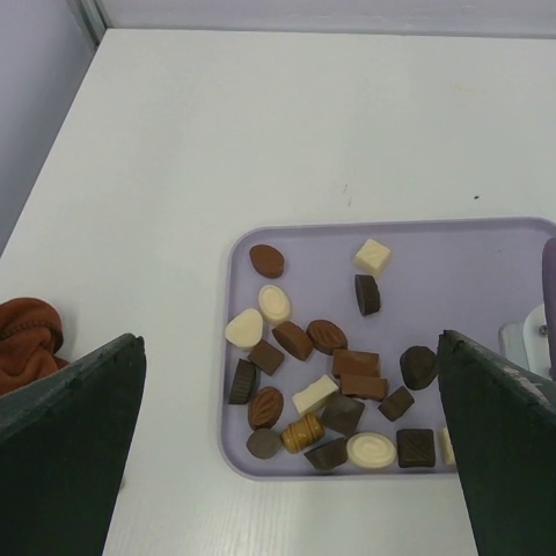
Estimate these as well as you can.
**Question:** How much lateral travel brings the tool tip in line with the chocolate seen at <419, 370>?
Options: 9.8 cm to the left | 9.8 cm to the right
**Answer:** 9.8 cm to the right

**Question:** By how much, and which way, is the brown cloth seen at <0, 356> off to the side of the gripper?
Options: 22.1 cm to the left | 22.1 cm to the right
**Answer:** 22.1 cm to the left

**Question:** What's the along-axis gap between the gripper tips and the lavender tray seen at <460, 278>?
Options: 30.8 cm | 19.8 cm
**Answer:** 19.8 cm

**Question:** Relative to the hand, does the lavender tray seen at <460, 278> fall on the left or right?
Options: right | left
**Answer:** right

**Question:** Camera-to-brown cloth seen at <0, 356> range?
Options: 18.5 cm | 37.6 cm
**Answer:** 37.6 cm

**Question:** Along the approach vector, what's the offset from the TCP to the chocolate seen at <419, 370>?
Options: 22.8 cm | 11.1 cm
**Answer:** 11.1 cm

